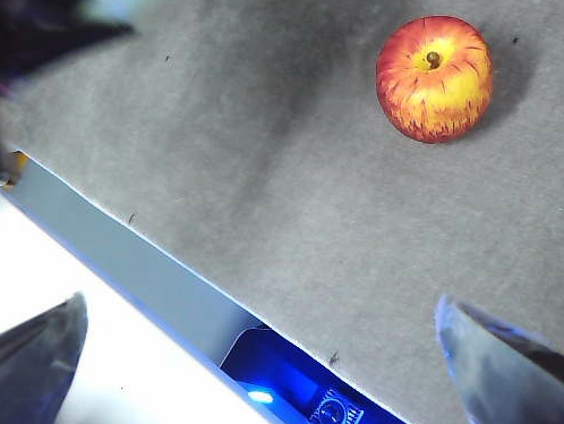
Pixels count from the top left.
I need to center on the apple. Shift left or right?
I'm going with right.
Approach-axis distance from fingertips to the apple, please. Use m.
That'd be 0.191 meters.
